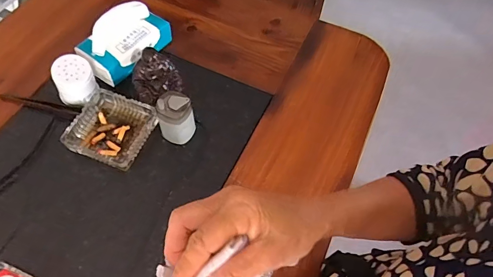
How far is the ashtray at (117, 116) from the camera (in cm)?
63.1
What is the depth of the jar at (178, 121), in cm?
61.8
